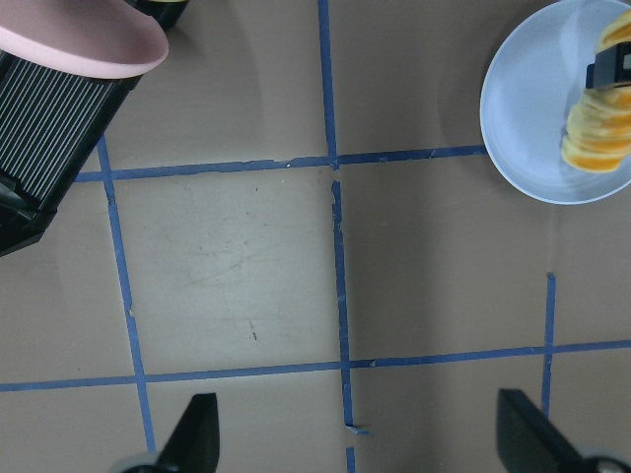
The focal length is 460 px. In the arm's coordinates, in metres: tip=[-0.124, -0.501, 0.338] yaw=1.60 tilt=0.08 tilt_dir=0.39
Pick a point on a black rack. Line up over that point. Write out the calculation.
Black rack: pixel (49, 117)
Going straight down, the gripper lands at: (322, 232)
Gap right in the image ≈ -0.268 m
Gap up in the image ≈ 0.127 m
Image right, in the arm's axes = (cos(yaw), sin(yaw)) = (cos(1.60), sin(1.60)) = (-0.029, 1.000)
Image up, in the arm's axes = (-sin(yaw), cos(yaw)) = (-1.000, -0.029)
Move = gap right × image right + gap up × image up = -0.268 × (-0.029, 1.000) + 0.127 × (-1.000, -0.029) = (-0.119, -0.272) m
Target = tip + move = (-0.124, -0.501) + (-0.119, -0.272) = (-0.243, -0.773) m
Length of the move = √((-0.119)² + (-0.272)²) = 0.297 m
Lined up to begin with (within 0.02 m)? 0.297 ≥ 0.02, so no
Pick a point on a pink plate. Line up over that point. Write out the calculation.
Pink plate: pixel (89, 44)
Going straight down, the gripper lands at: (322, 232)
Gap right in the image ≈ -0.177 m
Gap up in the image ≈ 0.170 m
Image right, in the arm's axes = (cos(yaw), sin(yaw)) = (cos(1.60), sin(1.60)) = (-0.029, 1.000)
Image up, in the arm's axes = (-sin(yaw), cos(yaw)) = (-1.000, -0.029)
Move = gap right × image right + gap up × image up = -0.177 × (-0.029, 1.000) + 0.170 × (-1.000, -0.029) = (-0.165, -0.182) m
Target = tip + move = (-0.124, -0.501) + (-0.165, -0.182) = (-0.289, -0.683) m
Length of the move = √((-0.165)² + (-0.182)²) = 0.246 m
Lined up to begin with (within 0.02 m)? 0.246 ≥ 0.02, so no
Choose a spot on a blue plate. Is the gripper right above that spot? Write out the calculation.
Blue plate: pixel (523, 109)
Going straight down, the gripper lands at: (322, 232)
Gap right in the image ≈ 0.212 m
Gap up in the image ≈ 0.127 m
Image right, in the arm's axes = (cos(yaw), sin(yaw)) = (cos(1.60), sin(1.60)) = (-0.029, 1.000)
Image up, in the arm's axes = (-sin(yaw), cos(yaw)) = (-1.000, -0.029)
Move = gap right × image right + gap up × image up = 0.212 × (-0.029, 1.000) + 0.127 × (-1.000, -0.029) = (-0.133, 0.208) m
Target = tip + move = (-0.124, -0.501) + (-0.133, 0.208) = (-0.257, -0.293) m
Length of the move = √((-0.133)² + 0.208²) = 0.247 m
Lined up (within 0.02 m)? 0.247 ≥ 0.02, so no
